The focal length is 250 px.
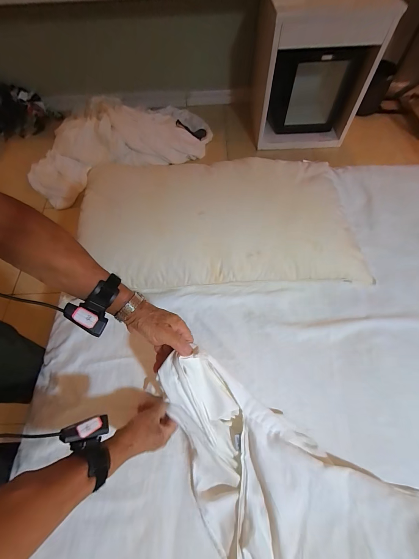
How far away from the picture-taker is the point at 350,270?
0.658 m

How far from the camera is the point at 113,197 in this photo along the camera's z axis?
68.2cm

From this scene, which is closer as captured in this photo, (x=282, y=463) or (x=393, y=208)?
(x=282, y=463)

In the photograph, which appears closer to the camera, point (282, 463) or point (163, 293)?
point (282, 463)

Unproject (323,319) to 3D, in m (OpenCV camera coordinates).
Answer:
(0.300, 0.106, 0.660)

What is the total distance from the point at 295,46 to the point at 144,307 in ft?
6.179

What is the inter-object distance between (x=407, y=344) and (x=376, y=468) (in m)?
0.294

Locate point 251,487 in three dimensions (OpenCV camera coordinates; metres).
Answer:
(0.080, 0.396, 0.477)

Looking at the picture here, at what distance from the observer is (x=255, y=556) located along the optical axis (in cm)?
43.3

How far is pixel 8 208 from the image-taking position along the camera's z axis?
0.354 meters

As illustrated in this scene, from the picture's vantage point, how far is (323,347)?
0.626m

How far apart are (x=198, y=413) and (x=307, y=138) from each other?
2.079 m

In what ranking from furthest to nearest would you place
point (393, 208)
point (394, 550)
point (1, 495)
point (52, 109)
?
point (52, 109) > point (393, 208) > point (394, 550) > point (1, 495)

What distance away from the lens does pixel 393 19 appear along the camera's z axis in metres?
1.374

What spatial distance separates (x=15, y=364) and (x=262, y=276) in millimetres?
639

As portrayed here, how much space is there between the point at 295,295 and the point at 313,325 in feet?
0.295

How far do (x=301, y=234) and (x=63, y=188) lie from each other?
1776 mm

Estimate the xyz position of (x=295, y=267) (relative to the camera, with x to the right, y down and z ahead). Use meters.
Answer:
(0.215, -0.029, 0.625)

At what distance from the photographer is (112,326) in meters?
0.673

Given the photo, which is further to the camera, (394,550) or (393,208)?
(393,208)

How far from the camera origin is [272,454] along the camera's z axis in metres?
0.490

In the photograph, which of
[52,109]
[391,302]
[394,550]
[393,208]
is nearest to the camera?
[394,550]

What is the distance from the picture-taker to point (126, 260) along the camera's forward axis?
24.39 inches
